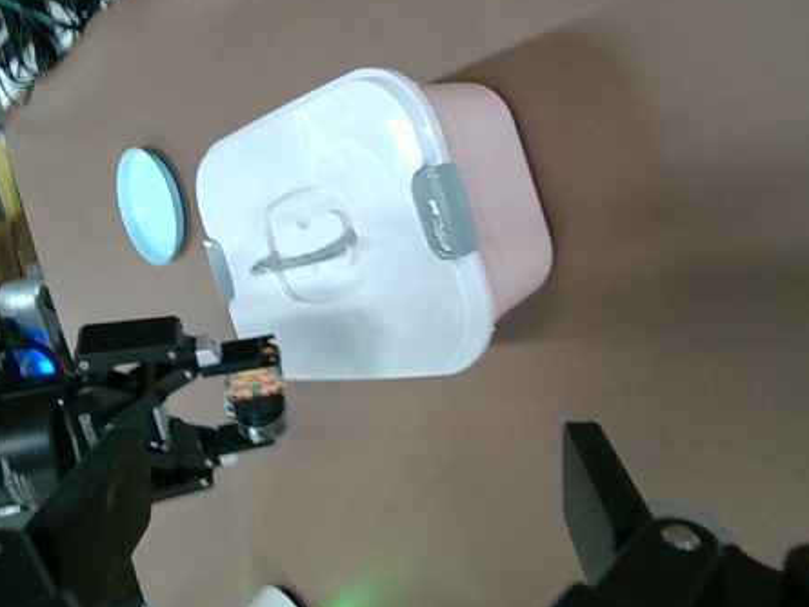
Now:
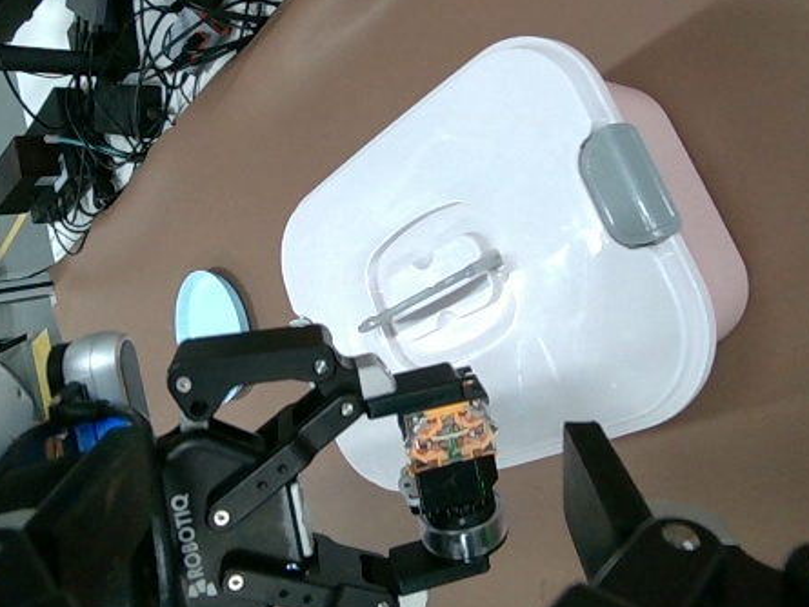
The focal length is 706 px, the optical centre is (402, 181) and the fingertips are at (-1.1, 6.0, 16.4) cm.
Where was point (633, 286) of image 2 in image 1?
[440, 283]
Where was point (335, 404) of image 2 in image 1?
[180, 371]
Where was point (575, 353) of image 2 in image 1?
[400, 316]
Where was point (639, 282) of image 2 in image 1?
[443, 282]
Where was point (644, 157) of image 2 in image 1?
[458, 192]
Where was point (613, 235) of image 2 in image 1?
[430, 245]
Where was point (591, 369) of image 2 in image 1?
[409, 330]
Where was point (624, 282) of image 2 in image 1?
[434, 279]
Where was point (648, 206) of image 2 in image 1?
[454, 232]
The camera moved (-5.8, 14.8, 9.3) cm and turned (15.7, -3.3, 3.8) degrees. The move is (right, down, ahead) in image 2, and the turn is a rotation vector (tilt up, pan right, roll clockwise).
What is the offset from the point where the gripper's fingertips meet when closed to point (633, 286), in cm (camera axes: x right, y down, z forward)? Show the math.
Same point in image 1: (440, 283)
Lens distortion: small
With the camera's turn undone = (440, 283) rotated by (-15.7, 3.3, -3.8) degrees = (500, 491)
Shift in y = 491 - 286 = 205 px
Pixels from centre = 491 - 181 = 310 px
Depth = (focal length · move down - pixels from centre · move ahead) / shift = (706 · 14.8 - 310 · 9.3) / 205 = (10448.8 - 2883) / 205 = 7565.8 / 205 = 36.9 cm
Right of the camera = (x - centre x) · depth / focal length = (633 - 402) · 36.9 / 706 = 12.1 cm
Down from the camera = (y - centre y) · depth / focal length = (286 - 181) · 36.9 / 706 = 5.5 cm
From the fingertips = (right, down, depth) - fingertips = (12.1, 5.5, 36.9) - (-1.1, 6.0, 16.4) = (13.2, -0.5, 20.5) cm
Between the fingers? no
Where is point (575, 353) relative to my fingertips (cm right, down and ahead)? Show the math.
Same point in image 1: (400, 316)
Lens distortion: small
With the camera's turn undone = (400, 316) rotated by (-15.7, 3.3, -3.8) degrees = (459, 532)
Shift in y = 532 - 353 = 179 px
Pixels from centre = 532 - 181 = 351 px
Depth = (focal length · move down - pixels from centre · move ahead) / shift = (706 · 14.8 - 351 · 9.3) / 179 = (10448.8 - 3264.3) / 179 = 7184.5 / 179 = 40.1 cm
Right of the camera = (x - centre x) · depth / focal length = (575 - 402) · 40.1 / 706 = 9.8 cm
Down from the camera = (y - centre y) · depth / focal length = (353 - 181) · 40.1 / 706 = 9.8 cm
From the fingertips = (right, down, depth) - fingertips = (9.8, 9.8, 40.1) - (-1.1, 6.0, 16.4) = (10.9, 3.8, 23.7) cm
Between the fingers? no
